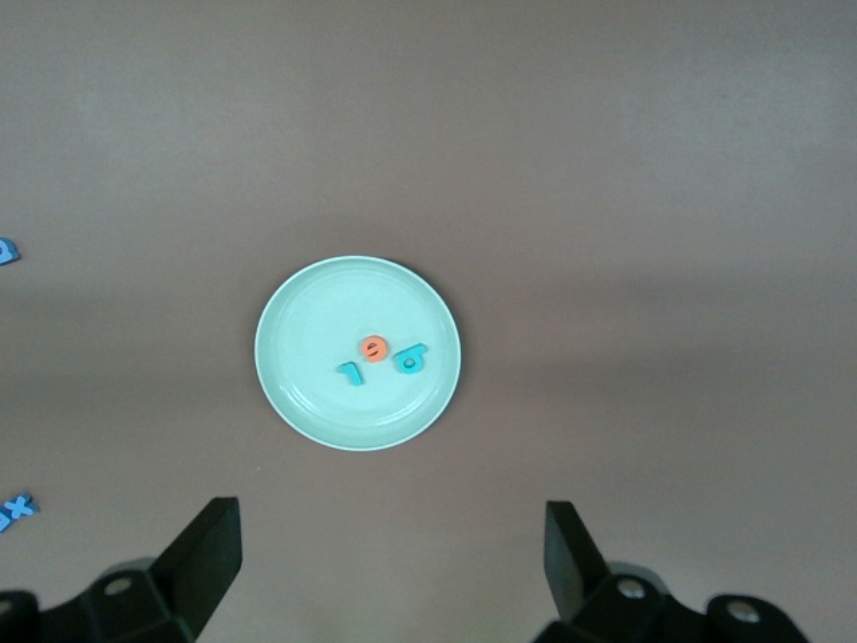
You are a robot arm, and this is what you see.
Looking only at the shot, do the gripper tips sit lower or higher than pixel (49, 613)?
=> higher
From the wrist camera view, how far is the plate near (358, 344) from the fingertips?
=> ~364 mm
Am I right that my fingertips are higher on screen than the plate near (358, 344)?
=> no
